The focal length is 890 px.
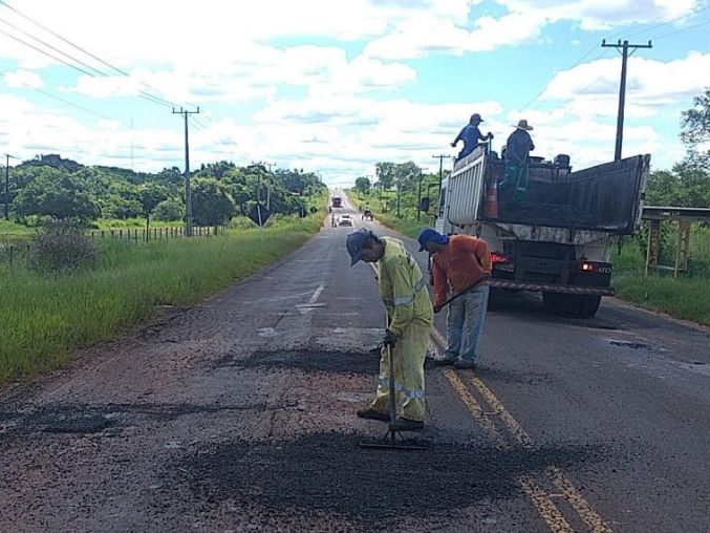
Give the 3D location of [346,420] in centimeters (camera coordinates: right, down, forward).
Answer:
(-7, 120, 696)

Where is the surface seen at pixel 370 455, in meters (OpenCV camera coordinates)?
(0.11, 1.27, 5.99)

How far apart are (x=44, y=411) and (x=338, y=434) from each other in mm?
2565

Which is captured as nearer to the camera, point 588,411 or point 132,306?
point 588,411

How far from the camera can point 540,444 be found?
6.39 m

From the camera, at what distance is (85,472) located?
18.3ft

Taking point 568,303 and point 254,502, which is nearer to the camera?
point 254,502

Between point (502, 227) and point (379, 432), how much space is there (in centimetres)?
820

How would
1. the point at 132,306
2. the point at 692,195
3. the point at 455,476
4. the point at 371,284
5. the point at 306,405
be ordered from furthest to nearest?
the point at 692,195, the point at 371,284, the point at 132,306, the point at 306,405, the point at 455,476

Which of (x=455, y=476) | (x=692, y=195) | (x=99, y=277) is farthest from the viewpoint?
(x=692, y=195)

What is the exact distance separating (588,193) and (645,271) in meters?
9.00

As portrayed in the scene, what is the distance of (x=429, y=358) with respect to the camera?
382 inches

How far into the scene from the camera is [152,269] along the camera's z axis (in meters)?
19.3

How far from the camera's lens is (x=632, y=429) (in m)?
6.98

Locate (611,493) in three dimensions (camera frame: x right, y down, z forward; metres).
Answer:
(1.53, 1.35, 5.33)

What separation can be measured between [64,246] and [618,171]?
44.5 feet

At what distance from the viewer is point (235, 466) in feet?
18.6

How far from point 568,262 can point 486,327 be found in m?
2.47

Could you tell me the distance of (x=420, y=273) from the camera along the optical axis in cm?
688

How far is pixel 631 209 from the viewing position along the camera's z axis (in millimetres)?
13760

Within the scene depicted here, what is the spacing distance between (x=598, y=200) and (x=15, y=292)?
30.3 feet

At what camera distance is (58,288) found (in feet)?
45.3

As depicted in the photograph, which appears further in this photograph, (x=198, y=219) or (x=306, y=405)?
(x=198, y=219)
